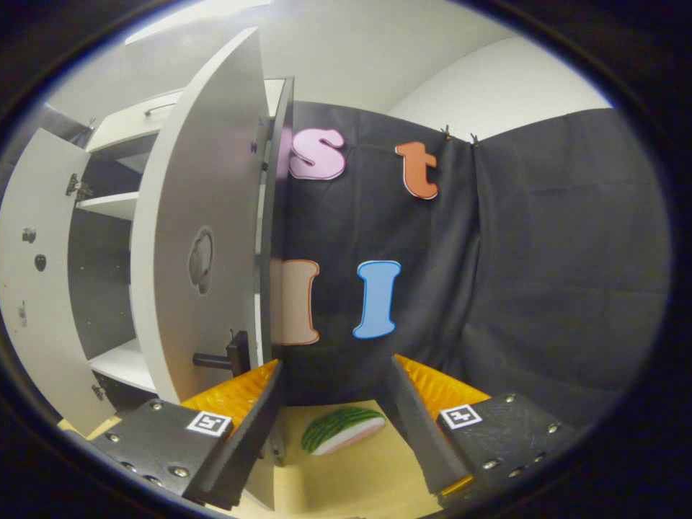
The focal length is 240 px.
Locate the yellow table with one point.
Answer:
[363, 476]

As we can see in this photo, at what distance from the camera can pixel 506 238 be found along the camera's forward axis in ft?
2.528

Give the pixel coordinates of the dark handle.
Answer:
[219,358]

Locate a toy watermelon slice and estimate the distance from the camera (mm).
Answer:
[343, 430], 494 mm

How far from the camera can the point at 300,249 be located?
0.698m

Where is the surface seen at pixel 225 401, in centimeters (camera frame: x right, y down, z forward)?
(-5.8, 8.0, 8.3)

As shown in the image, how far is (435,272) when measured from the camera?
82.9cm

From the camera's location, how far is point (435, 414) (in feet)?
0.249

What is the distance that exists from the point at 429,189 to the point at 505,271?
0.474 meters

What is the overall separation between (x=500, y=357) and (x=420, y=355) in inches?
13.59

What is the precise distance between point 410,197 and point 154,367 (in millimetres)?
870

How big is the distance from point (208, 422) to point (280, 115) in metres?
0.466

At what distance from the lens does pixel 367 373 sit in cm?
77.7

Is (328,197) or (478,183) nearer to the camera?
(328,197)

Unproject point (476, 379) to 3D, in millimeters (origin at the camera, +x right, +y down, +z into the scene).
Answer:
(577, 577, 758)

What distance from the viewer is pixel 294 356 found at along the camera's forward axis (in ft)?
2.304

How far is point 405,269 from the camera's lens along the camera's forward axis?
804 mm

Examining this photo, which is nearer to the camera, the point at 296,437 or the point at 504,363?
the point at 296,437

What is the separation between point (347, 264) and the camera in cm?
74.3

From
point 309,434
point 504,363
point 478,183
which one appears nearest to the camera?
point 309,434
